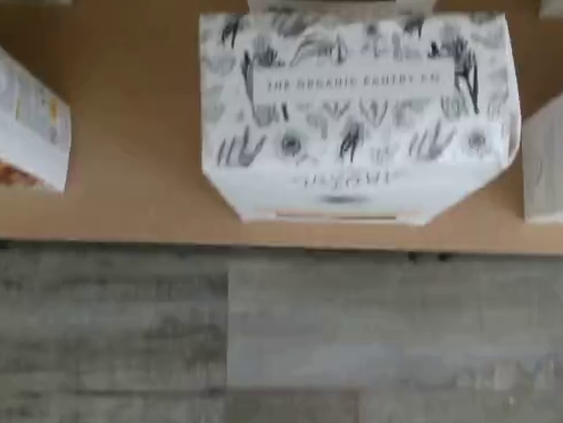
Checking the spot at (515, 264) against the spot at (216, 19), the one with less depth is the spot at (216, 19).
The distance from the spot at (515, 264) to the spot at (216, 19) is 13.0 inches.
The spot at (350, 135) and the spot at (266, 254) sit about 10.4 inches from each other.
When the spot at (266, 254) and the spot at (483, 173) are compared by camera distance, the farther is the spot at (266, 254).
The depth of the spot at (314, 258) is 20.3 inches.
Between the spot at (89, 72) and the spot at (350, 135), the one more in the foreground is the spot at (350, 135).
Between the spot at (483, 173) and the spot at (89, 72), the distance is 11.3 inches.
